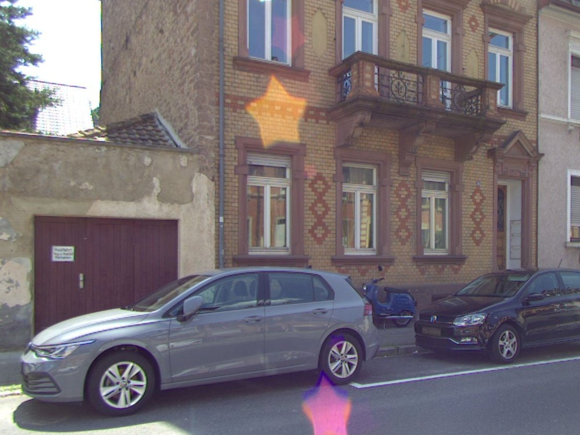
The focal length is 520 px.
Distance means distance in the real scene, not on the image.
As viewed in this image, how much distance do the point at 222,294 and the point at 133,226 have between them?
115 inches

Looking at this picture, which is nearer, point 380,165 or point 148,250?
point 148,250

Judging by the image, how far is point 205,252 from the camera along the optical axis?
983cm

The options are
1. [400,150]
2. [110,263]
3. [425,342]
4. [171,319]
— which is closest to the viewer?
[171,319]

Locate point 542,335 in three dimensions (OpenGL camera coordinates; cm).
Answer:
(407, -182, -811)

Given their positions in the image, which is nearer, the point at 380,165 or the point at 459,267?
the point at 380,165

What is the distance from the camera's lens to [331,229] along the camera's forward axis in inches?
435

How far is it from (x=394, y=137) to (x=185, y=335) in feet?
25.4

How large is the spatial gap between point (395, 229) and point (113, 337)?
7.76 metres

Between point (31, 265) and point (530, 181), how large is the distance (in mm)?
11938

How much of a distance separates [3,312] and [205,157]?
4153 mm

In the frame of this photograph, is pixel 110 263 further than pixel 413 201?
No

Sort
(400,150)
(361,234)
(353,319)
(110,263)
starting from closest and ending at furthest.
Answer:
1. (353,319)
2. (110,263)
3. (400,150)
4. (361,234)

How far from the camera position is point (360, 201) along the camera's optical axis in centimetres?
1227

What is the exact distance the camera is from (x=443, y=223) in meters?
12.7

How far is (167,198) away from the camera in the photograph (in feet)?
31.5

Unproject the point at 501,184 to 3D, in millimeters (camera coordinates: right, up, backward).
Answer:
(5881, 872, -14240)

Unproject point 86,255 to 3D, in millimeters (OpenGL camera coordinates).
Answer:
(-3459, -641, -9145)

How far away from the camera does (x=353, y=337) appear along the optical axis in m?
6.71

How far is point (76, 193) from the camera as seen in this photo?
8947 millimetres

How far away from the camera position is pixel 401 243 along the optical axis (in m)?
11.9

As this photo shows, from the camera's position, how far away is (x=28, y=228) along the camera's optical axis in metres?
8.77

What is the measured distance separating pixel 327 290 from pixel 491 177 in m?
8.23
